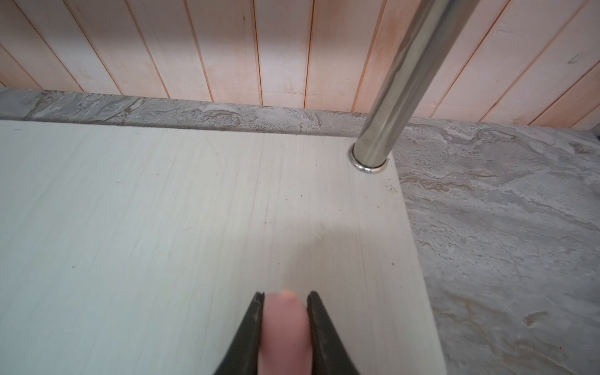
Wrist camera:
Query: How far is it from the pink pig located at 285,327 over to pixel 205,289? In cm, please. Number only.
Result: 6.4
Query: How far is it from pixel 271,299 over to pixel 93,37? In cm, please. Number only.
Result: 39.7
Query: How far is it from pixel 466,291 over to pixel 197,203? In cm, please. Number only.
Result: 23.2
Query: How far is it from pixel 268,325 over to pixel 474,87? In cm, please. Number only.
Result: 34.7
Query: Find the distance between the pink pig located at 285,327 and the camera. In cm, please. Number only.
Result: 8.0
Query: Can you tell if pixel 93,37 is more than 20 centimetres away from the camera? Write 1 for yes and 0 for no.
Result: 1
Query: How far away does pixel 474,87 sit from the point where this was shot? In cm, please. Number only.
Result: 26.5
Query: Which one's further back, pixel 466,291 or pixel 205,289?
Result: pixel 466,291
